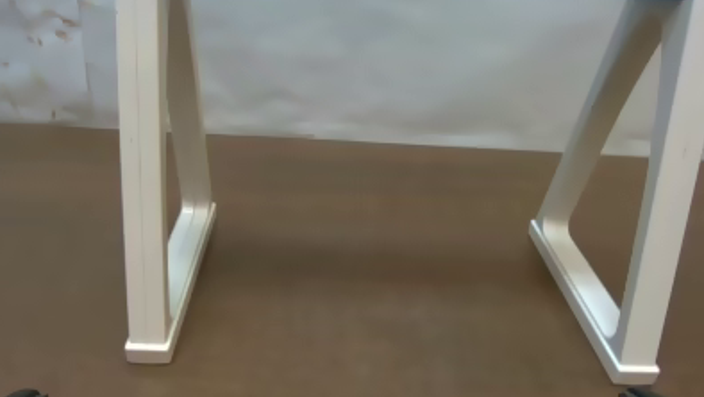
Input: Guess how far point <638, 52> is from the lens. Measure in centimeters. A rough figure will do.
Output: 35 centimeters
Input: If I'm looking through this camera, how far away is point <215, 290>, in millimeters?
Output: 393 millimeters
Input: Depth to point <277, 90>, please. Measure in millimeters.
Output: 613 millimeters
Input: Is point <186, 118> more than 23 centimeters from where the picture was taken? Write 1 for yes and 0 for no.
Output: 1
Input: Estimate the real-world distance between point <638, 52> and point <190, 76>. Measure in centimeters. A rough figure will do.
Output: 27 centimeters
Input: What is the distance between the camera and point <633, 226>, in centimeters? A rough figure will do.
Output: 52 centimeters
